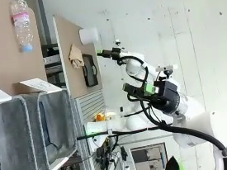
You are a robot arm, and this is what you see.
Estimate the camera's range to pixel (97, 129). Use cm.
209.6cm
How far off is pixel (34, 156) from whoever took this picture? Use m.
0.690m
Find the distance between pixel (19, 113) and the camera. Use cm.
68.7cm
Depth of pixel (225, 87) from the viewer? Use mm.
2926mm
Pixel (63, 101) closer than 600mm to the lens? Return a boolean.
false
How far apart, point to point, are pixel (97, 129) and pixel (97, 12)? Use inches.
58.4in
